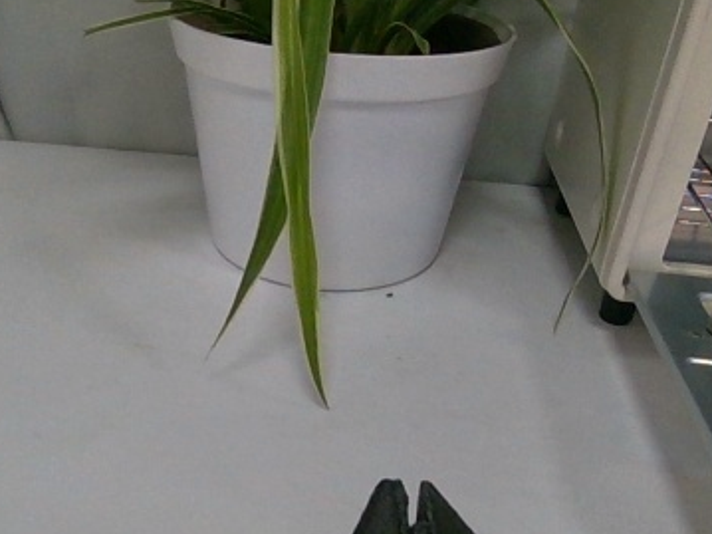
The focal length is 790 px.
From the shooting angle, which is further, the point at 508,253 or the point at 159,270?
the point at 508,253

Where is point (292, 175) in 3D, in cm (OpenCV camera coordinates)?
(-2.4, -3.4, 30.8)

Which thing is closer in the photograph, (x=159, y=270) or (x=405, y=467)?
(x=405, y=467)

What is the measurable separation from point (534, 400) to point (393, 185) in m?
0.128

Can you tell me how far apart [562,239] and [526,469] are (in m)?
0.242

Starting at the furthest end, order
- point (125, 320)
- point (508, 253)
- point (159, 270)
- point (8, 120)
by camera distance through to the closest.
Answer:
1. point (8, 120)
2. point (508, 253)
3. point (159, 270)
4. point (125, 320)

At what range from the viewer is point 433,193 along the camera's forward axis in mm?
431

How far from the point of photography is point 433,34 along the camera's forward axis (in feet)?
1.558

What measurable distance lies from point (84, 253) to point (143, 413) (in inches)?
6.49

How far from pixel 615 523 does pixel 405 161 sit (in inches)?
7.78

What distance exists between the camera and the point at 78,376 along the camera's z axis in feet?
1.161

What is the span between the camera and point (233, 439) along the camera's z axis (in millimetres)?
322

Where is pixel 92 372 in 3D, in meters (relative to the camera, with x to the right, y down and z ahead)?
(-0.122, 0.049, 0.358)

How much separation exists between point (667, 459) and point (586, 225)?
0.498 feet

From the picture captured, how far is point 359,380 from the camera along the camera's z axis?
369mm

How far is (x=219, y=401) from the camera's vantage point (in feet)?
1.133

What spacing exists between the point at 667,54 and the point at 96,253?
31.7cm

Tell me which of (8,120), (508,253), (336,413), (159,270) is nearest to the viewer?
(336,413)

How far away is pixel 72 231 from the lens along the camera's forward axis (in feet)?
1.598

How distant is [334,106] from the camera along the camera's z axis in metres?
0.371

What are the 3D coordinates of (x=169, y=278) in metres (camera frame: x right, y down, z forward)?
(-0.105, 0.007, 0.443)

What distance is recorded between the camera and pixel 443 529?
85mm

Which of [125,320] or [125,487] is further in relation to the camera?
[125,320]
